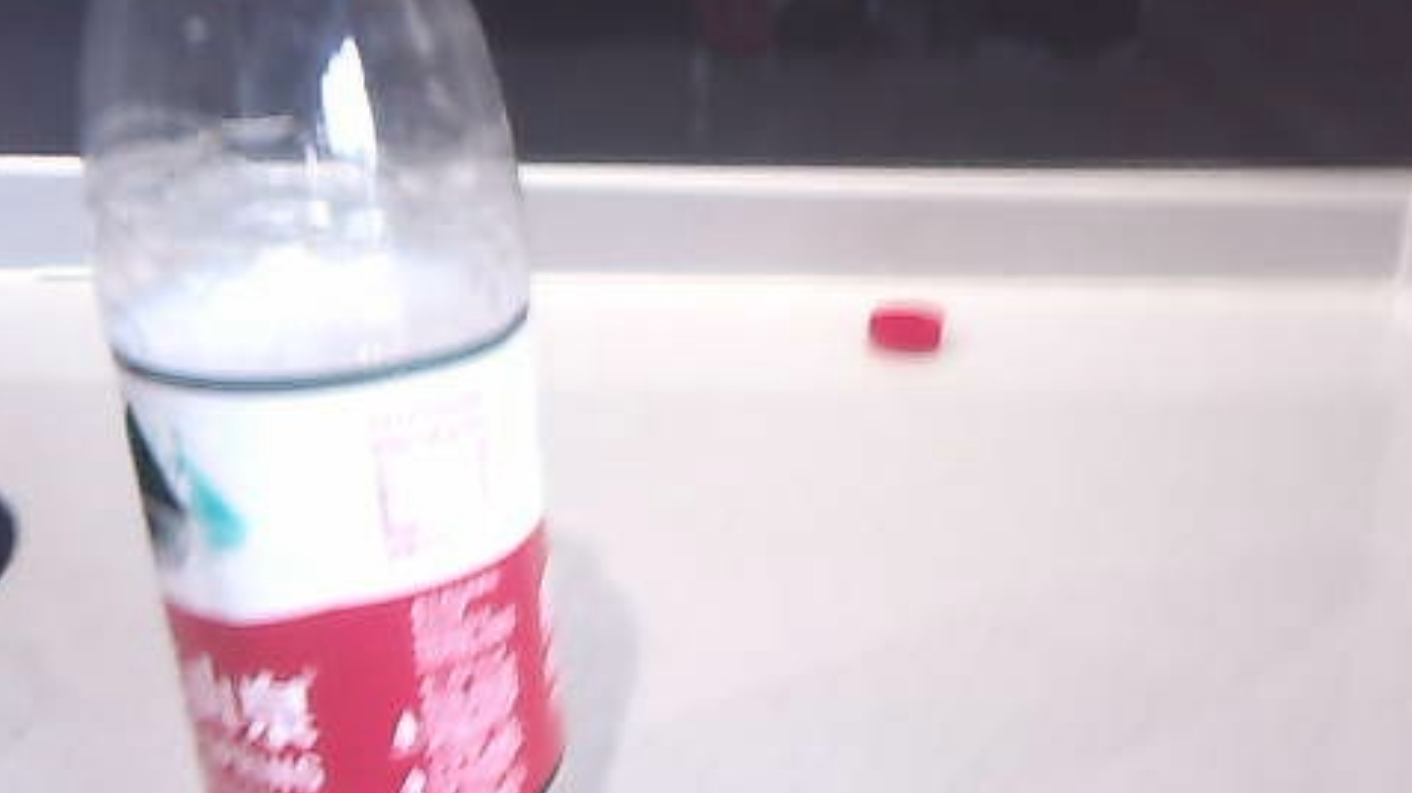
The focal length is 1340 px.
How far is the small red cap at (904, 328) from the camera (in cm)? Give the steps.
Real span ≈ 3.2 cm
Opposite edges: (868, 328), (942, 328)
Span in the image = 942 − 868 = 74 px
Depth = focal length × real span ÷ span in the image = 1340 × 3.2 ÷ 74 = 57.9 cm
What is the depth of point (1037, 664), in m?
0.35
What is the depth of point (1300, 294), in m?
0.65
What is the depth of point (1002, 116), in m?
0.65
